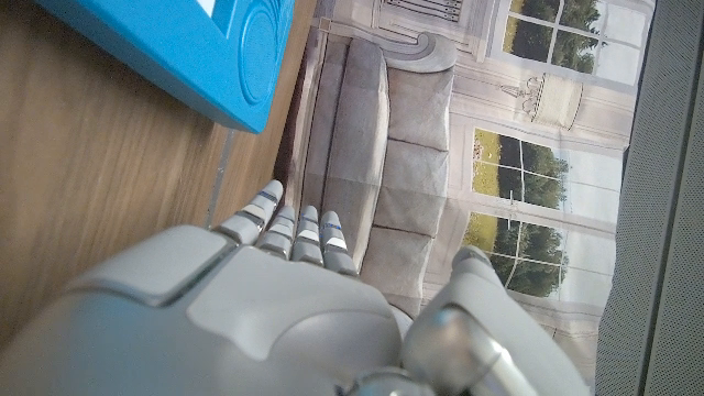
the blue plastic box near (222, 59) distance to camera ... 6 inches
